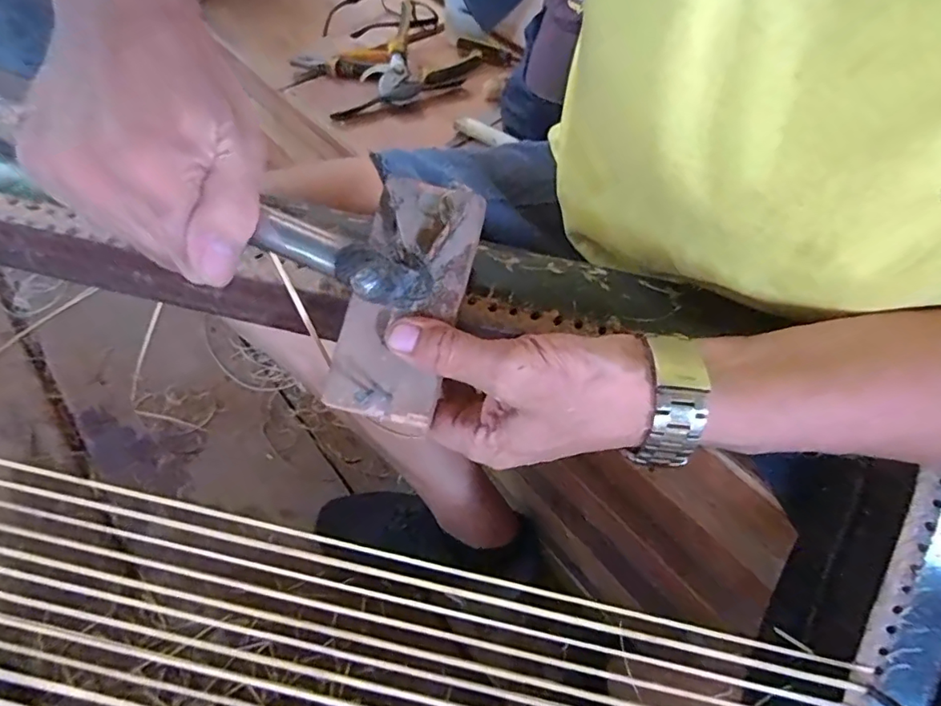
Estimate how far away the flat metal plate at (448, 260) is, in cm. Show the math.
Opposite edges: (434, 185), (375, 420)
Actual size ≈ 12.7 cm
Size in pixels = √((434 − 375)² + (420 − 185)²) = 242 px
Focal length ≈ 530 px
Distance = focal length × actual size ÷ size in pixels = 530 × 12.7 ÷ 242 = 27.8 cm
